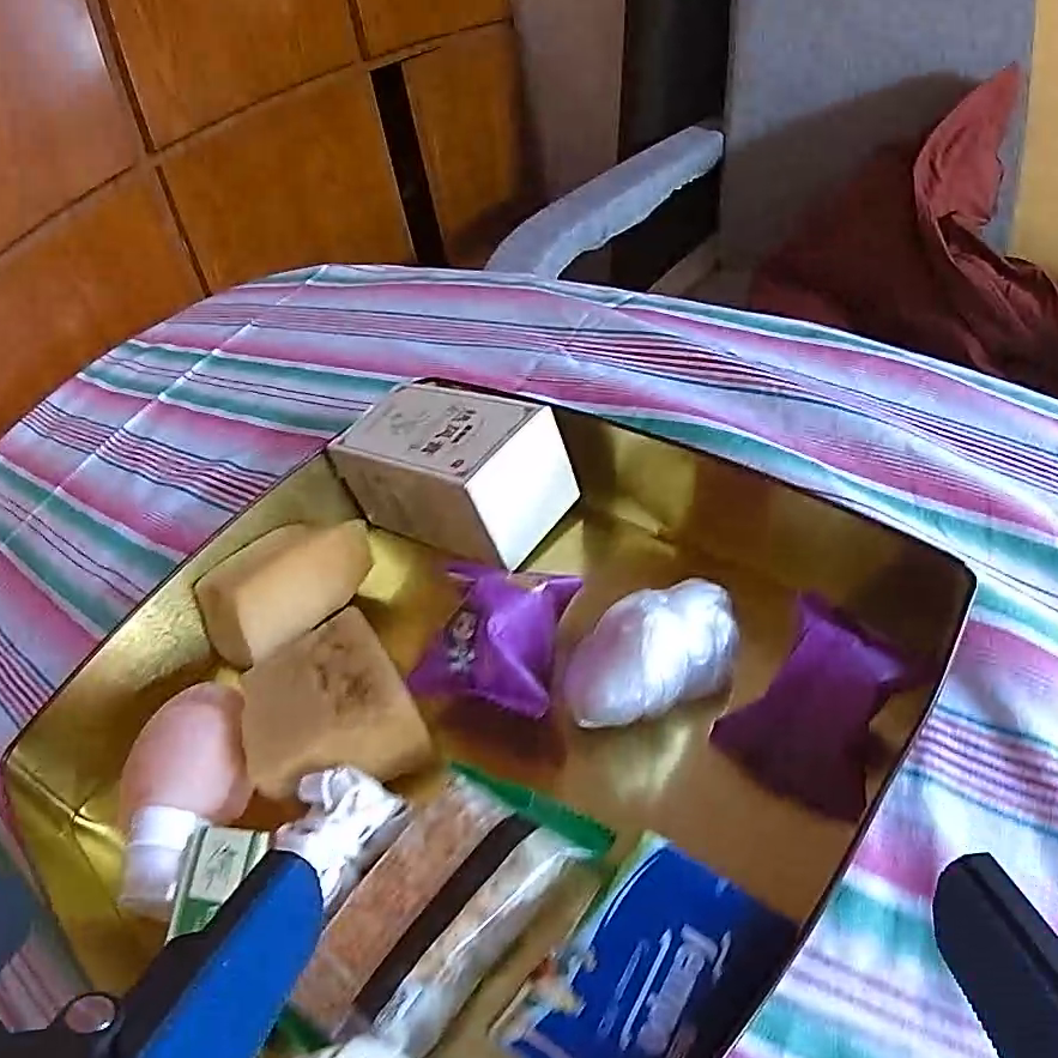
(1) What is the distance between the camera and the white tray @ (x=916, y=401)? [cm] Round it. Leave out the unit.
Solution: Not in frame.
(2) At which pixel can you see the gold tray, and how far away, in cm?
Solution: (x=920, y=630), 25cm
(3) Locate a cream box with one point.
Solution: (x=453, y=475)
